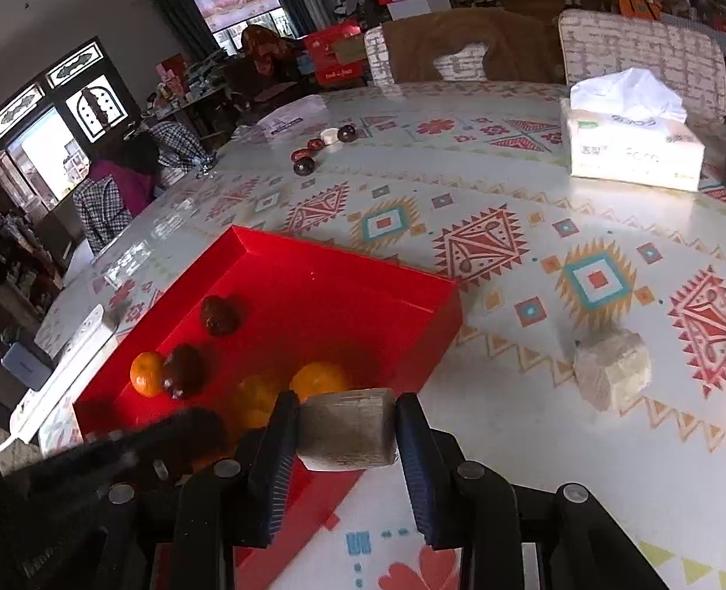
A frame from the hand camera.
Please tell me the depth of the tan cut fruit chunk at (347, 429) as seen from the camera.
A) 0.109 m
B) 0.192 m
A)
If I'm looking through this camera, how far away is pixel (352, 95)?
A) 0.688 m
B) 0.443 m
A)
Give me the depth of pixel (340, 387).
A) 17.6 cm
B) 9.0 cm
A)
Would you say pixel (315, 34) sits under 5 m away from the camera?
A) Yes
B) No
A)
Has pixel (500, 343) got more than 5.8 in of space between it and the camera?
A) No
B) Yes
B)
